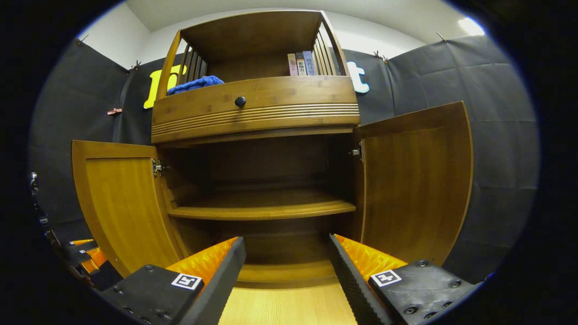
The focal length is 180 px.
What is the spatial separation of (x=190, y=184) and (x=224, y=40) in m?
0.71

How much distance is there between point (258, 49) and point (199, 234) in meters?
0.97

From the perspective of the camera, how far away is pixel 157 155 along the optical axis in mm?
387

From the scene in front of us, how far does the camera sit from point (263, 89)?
374mm

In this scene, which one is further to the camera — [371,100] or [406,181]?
[371,100]

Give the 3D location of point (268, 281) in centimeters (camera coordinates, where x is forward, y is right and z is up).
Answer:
(45.2, -6.4, -45.5)

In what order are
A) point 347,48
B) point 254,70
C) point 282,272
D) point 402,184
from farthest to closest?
point 347,48
point 254,70
point 282,272
point 402,184

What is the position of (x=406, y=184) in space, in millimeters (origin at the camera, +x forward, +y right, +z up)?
(244, 201, -43)

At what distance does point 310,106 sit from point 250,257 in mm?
665

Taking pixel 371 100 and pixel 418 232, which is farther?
pixel 371 100

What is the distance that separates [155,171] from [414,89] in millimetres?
1386

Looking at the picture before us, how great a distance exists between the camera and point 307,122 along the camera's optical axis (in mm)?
379

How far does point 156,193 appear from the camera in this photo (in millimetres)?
366

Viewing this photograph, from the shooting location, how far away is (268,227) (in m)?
0.80

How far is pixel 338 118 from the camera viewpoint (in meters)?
0.38

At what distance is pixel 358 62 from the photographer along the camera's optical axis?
944 mm

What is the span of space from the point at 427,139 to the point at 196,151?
2.471 feet

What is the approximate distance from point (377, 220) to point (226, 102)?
1.530 feet

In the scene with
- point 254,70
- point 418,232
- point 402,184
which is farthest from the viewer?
point 254,70

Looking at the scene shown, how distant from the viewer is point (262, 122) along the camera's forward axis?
37.5 centimetres

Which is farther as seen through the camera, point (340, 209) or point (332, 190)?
point (332, 190)

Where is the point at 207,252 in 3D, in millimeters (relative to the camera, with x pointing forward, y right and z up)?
(108, -63, -81)

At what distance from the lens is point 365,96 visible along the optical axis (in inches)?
37.51
